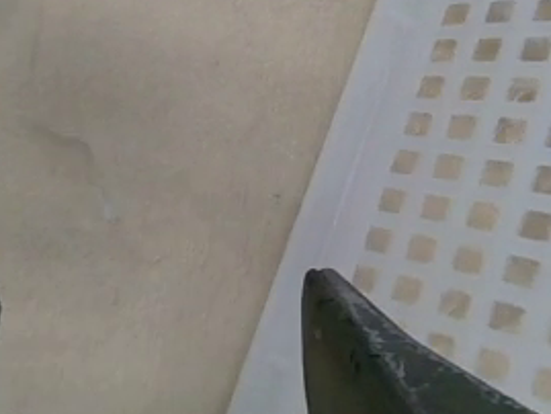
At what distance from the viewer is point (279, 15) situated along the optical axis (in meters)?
0.231

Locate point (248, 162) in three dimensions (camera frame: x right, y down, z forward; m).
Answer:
(-0.007, -0.012, 0.229)

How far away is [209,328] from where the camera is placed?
227mm

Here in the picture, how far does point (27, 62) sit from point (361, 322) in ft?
0.382

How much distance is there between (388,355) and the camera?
0.111 m

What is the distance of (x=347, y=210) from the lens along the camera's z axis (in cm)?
24.0

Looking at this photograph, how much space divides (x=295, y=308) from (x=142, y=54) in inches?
3.07

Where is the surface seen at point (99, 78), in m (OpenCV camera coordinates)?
(-0.043, -0.031, 0.210)

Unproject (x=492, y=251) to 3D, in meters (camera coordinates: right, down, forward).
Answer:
(0.047, 0.009, 0.200)

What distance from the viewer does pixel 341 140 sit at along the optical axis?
0.790 ft

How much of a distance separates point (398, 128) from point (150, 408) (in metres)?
0.096

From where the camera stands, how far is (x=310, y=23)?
235 millimetres

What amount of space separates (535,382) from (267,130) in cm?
9.0

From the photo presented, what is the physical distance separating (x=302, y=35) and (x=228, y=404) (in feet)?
0.321

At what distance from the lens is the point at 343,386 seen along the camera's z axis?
11.3 cm

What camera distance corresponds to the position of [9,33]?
0.200m

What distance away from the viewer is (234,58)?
22.6cm
